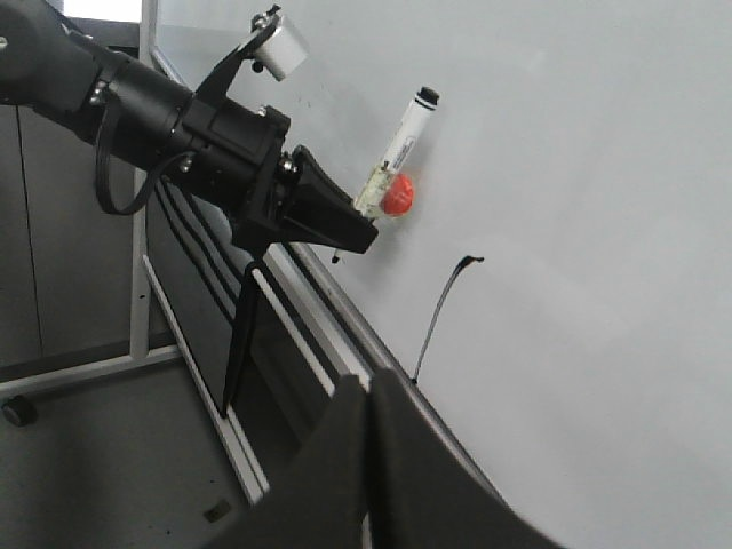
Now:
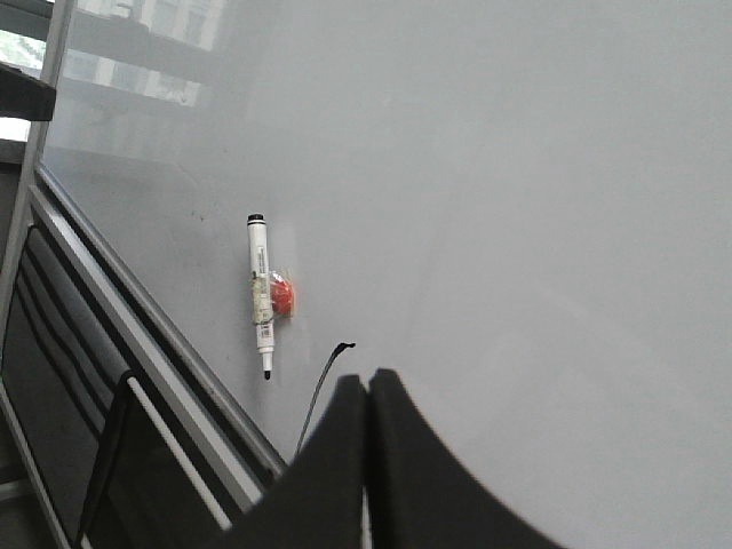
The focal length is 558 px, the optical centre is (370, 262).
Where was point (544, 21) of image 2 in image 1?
out of view
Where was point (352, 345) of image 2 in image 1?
[480, 260]
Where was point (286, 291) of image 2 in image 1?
[406, 189]
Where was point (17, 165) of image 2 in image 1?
[135, 48]
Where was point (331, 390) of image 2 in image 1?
[455, 306]
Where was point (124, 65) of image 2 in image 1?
out of view
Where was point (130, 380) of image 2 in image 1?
[255, 271]
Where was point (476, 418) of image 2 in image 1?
[640, 362]
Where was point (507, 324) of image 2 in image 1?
[698, 249]
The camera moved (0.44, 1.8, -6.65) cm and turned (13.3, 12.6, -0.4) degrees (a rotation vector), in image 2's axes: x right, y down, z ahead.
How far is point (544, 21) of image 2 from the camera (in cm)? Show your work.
Same point in image 1: out of view, so can't triangulate
Estimated depth ≈ 31.8 cm
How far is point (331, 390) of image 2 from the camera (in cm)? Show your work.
Same point in image 1: (455, 306)
Lens distortion: small
With the camera's turn undone = (455, 306) rotated by (-13.3, -12.6, 0.4) degrees = (331, 441)
Disparity in y = 441 - 390 = 51 px
Pixels from centre = 441 - 262 = 179 px
Depth = (focal length · move down - pixels from centre · move ahead) / disparity = (558 · 1.8 - 179 · (-6.65)) / 51 = (1004.4 - (-1190.35)) / 51 = 2194.75 / 51 = 43.0 cm
